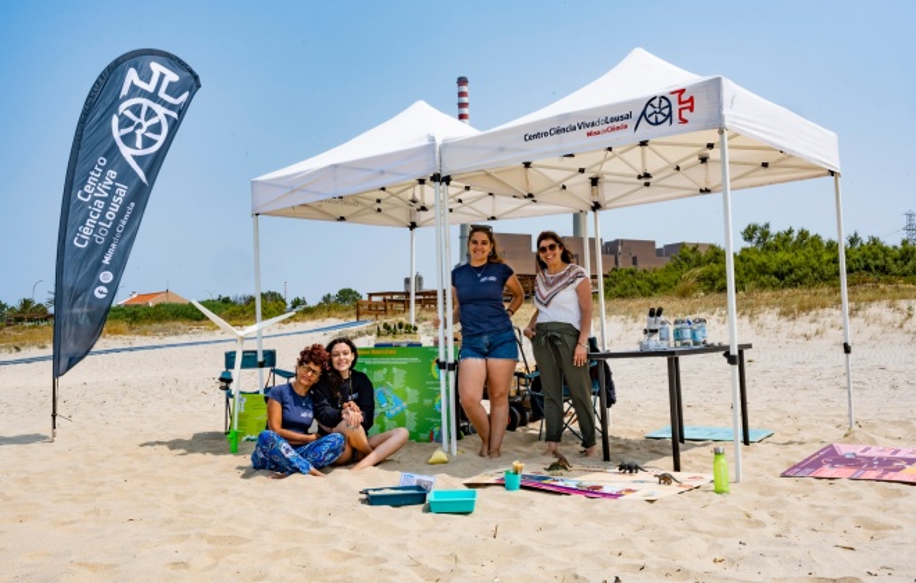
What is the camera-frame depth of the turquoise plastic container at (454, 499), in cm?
414.1
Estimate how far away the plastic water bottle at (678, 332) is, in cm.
540.2
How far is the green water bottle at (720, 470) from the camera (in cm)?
441.0
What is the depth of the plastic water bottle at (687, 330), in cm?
539.5
